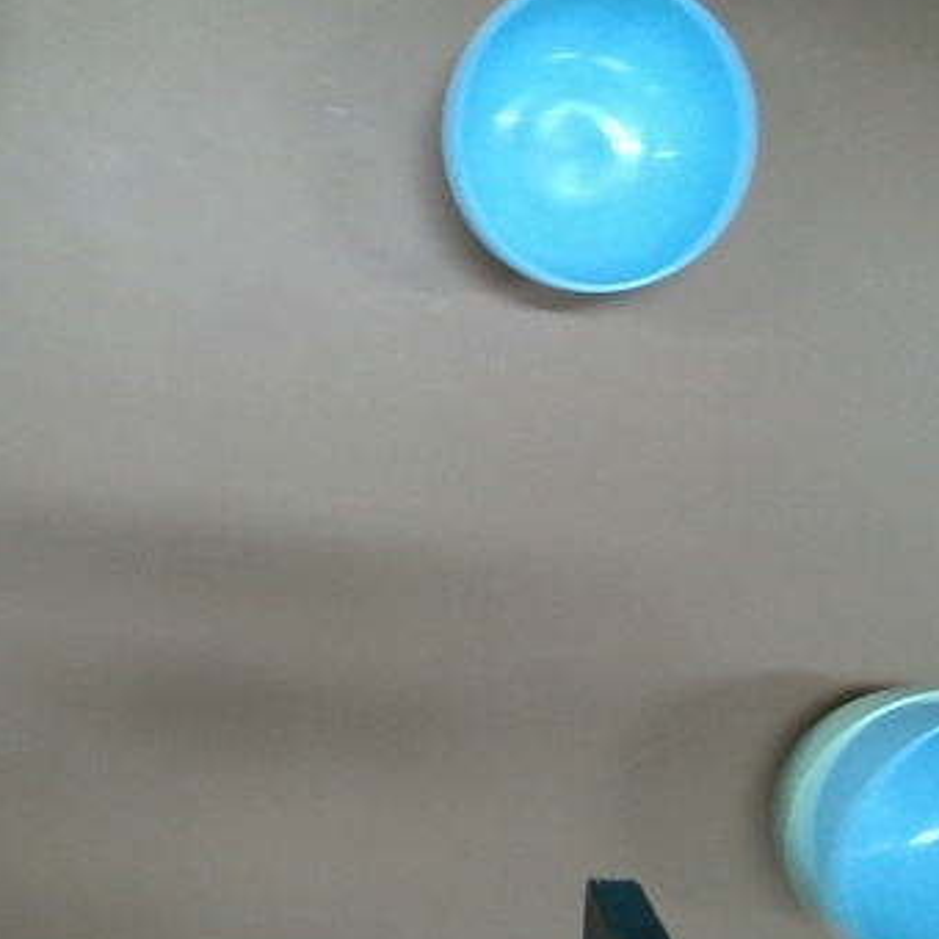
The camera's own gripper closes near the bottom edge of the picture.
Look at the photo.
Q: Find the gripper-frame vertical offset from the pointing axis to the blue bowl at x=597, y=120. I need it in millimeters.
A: up by 210
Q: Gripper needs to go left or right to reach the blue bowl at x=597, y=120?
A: right
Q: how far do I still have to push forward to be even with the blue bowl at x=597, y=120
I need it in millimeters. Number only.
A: 360
